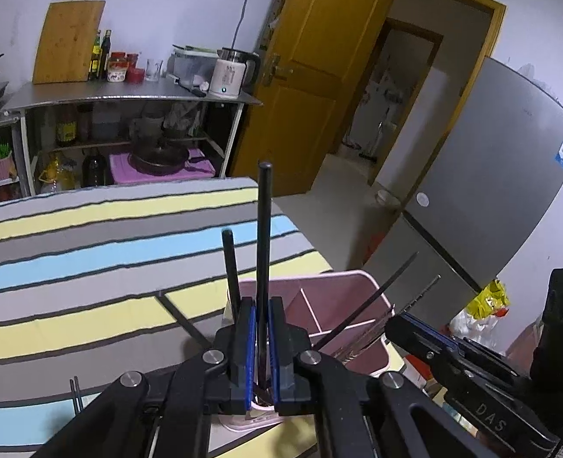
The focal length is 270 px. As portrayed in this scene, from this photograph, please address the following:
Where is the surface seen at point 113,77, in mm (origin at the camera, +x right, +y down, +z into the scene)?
(-786, -735, 931)

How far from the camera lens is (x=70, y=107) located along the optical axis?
88.7cm

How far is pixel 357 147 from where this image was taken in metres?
3.54

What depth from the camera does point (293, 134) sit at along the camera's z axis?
1.66 m

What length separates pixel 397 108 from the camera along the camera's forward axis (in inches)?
133.96

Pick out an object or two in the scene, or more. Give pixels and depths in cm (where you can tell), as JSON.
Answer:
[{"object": "open wooden door", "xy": [310, 76], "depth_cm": 139.1}, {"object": "grey fridge", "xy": [496, 193]}, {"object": "pink divided utensil holder", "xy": [349, 292], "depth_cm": 26.3}, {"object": "black chopstick", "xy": [265, 245]}, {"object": "striped tablecloth", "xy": [50, 262], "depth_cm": 26.2}, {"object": "steel shelf", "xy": [128, 95], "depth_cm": 82.2}]

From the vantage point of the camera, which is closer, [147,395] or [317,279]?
[147,395]

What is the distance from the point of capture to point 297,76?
4.401 feet

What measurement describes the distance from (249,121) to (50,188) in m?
1.11

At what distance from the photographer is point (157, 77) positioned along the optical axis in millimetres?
1127

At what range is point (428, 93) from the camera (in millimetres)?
2194

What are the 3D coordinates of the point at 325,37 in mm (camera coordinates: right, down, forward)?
(274, -1109, 1242)

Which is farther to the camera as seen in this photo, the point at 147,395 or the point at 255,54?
the point at 255,54

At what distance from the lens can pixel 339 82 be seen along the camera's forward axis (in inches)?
61.61

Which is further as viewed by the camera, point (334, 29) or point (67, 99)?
point (334, 29)

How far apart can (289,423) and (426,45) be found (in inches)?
134.50

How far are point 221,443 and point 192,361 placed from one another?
21.2 cm

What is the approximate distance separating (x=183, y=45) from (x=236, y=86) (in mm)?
499
